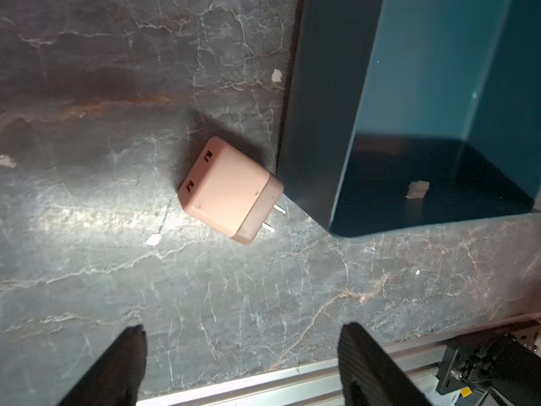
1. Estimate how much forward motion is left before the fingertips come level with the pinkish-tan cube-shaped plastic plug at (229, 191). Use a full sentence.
Moving straight along its axis, the tool tip reaches the level of the pinkish-tan cube-shaped plastic plug at (229, 191) after 7.2 cm.
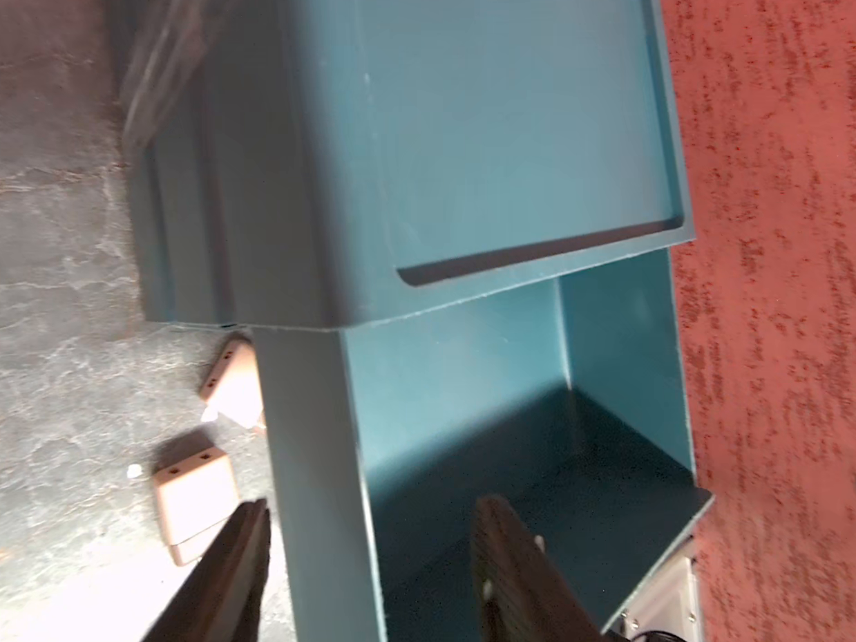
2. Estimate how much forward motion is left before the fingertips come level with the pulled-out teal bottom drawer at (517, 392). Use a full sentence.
Moving straight along its axis, the tool tip reaches the level of the pulled-out teal bottom drawer at (517, 392) after 11.8 cm.
